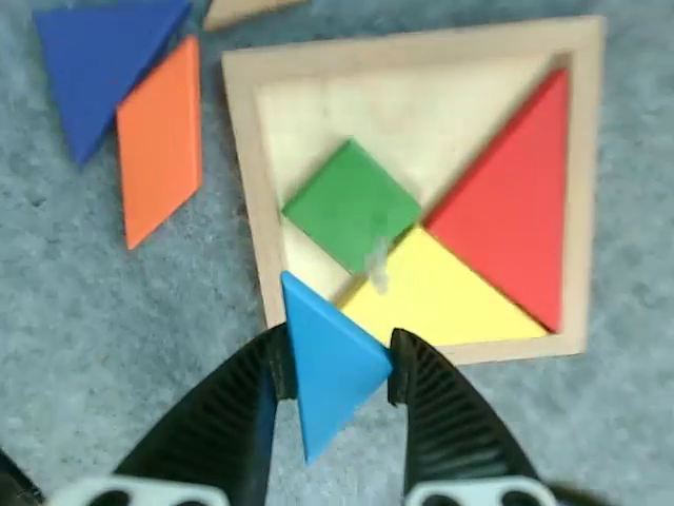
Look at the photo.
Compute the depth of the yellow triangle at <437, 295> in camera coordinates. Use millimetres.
176
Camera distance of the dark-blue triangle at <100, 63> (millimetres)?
150
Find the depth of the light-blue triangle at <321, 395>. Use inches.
4.6
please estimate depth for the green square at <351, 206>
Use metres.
0.165
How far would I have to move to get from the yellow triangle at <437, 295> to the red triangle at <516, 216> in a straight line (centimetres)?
4.0
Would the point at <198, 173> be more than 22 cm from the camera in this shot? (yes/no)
no
